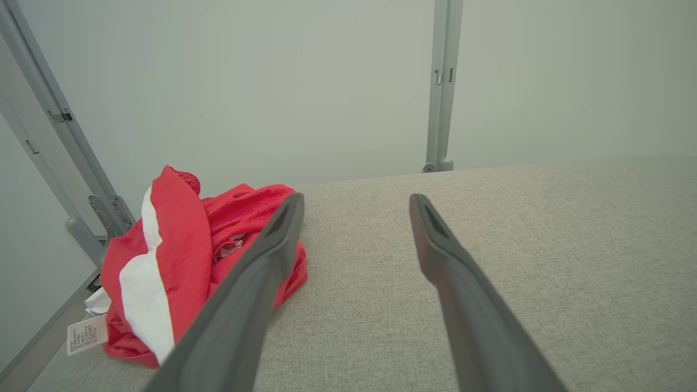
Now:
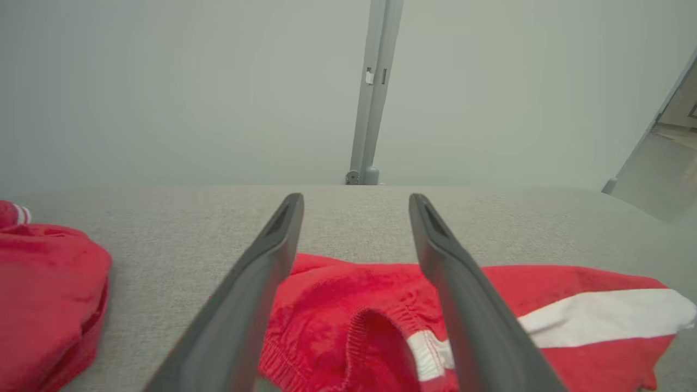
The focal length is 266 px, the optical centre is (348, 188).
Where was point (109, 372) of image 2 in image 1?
[317, 282]
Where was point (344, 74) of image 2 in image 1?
[415, 79]
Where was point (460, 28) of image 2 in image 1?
[520, 17]
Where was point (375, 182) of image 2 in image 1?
[451, 171]
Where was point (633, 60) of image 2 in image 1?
out of view
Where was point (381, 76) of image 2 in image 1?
[448, 75]
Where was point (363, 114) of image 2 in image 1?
[434, 111]
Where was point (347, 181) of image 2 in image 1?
[424, 172]
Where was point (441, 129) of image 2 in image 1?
[512, 114]
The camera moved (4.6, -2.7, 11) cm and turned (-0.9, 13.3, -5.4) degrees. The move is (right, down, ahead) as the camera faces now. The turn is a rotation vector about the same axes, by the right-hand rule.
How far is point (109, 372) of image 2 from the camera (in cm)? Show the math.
Match in image 1: (317, 282)
Lens distortion: too large to triangulate
Depth by eye ≈ 15.9 cm
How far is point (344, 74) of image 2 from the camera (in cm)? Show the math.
Match in image 1: (415, 79)
Lens distortion: small
Without the rotation = (415, 79) rotated by (0.9, -13.3, 5.4) degrees = (362, 82)
Shift in x = 362 - 344 = 18 px
Pixels from centre = 362 - 348 = 14 px
Depth = (focal length · move right - pixels from centre · move ahead) / shift = (266 · 4.6 - 14 · 11) / 18 = (1223.6 - 154) / 18 = 1069.6 / 18 = 59.4 cm
